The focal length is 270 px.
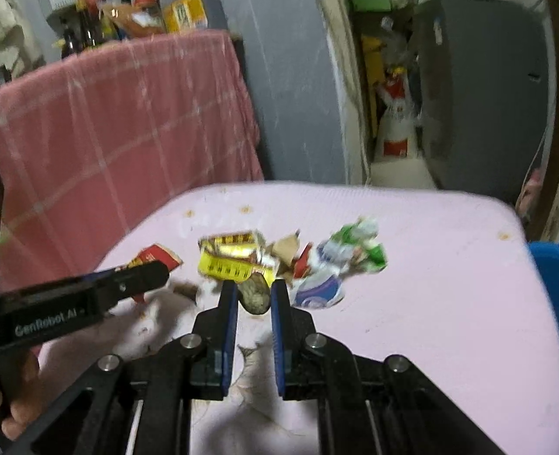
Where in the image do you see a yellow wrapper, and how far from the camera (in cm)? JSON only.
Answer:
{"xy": [229, 267], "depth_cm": 19.9}

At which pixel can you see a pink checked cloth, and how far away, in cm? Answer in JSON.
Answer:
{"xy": [117, 128], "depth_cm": 28.5}

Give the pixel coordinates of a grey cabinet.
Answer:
[484,89]

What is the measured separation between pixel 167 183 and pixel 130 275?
28.5cm

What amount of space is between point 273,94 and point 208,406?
652 millimetres

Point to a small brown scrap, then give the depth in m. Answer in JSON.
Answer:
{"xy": [255, 297], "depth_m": 0.118}

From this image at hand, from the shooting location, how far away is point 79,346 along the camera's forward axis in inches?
6.69

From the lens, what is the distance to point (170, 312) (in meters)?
0.196

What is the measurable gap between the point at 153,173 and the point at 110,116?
0.372ft

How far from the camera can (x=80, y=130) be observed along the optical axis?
0.764ft

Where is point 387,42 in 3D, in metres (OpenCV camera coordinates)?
(0.641, -1.024, 1.157)

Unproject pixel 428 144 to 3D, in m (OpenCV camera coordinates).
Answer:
(0.784, -0.421, 1.191)

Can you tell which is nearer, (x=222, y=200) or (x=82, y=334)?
(x=82, y=334)

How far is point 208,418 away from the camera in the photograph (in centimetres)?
11.9

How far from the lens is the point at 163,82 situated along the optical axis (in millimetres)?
339

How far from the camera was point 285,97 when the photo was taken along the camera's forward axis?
1.996 feet

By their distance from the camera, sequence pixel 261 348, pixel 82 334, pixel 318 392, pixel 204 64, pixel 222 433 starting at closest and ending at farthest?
pixel 318 392, pixel 222 433, pixel 261 348, pixel 82 334, pixel 204 64

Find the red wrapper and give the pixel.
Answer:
(157, 256)

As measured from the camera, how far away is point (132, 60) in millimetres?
276

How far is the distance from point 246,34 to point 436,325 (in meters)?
0.672

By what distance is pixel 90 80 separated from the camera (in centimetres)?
22.7

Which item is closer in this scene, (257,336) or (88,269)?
(257,336)
